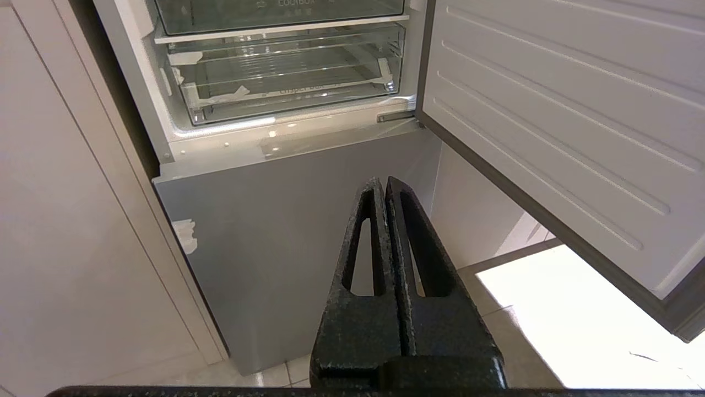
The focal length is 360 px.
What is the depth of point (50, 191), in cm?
66.3
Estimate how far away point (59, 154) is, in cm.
62.9
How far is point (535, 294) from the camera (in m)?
1.311
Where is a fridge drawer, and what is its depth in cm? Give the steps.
Pixel: (253, 75)
Endpoints: (178, 84), (401, 61)
Span in the image = sqrt((401 - 178)^2 + (84 - 61)^2) = 224 px
True span: about 43.8 cm
Depth = focal length * true span / span in the image = 360 * 43.8 / 224 = 70.4 cm
